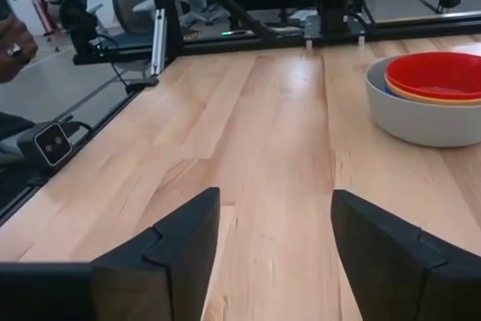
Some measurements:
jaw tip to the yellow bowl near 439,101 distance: 27.1 centimetres
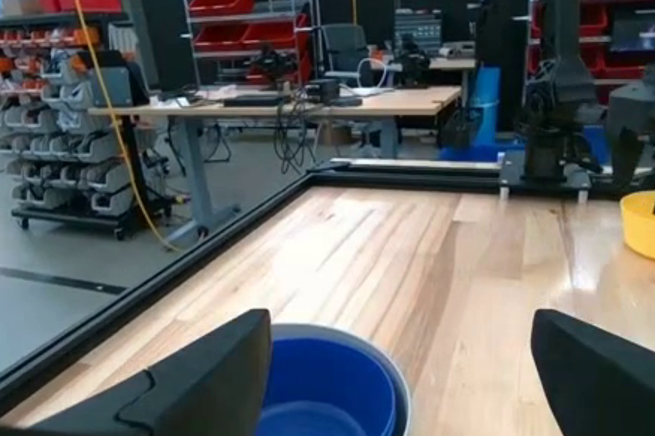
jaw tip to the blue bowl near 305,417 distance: 22.2 centimetres
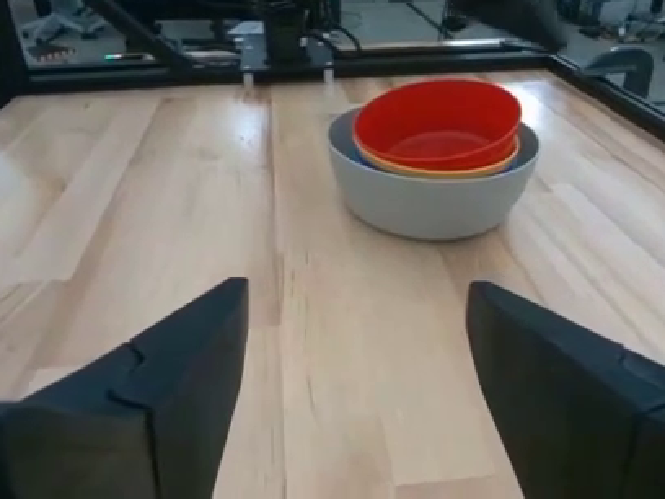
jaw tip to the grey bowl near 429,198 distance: 25.9 centimetres
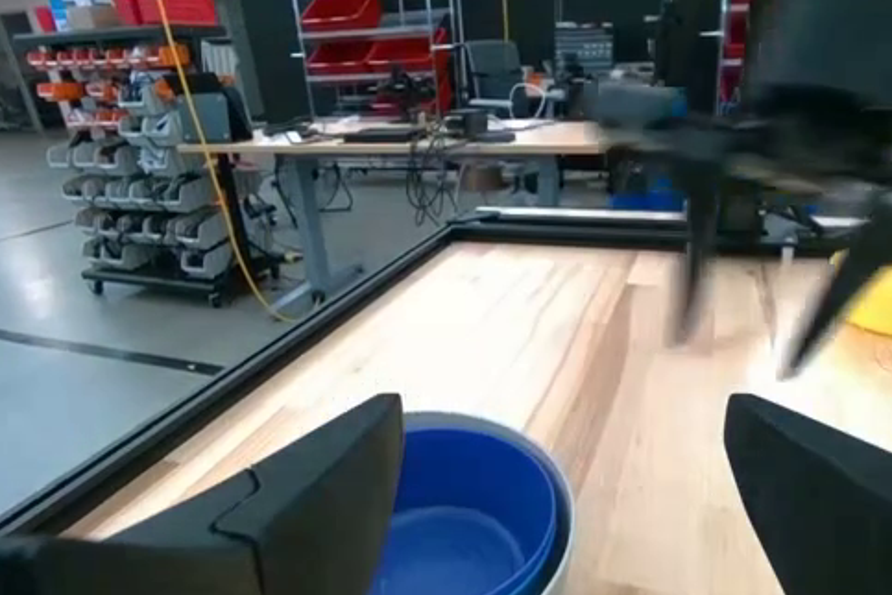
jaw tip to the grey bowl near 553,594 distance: 14.8 centimetres
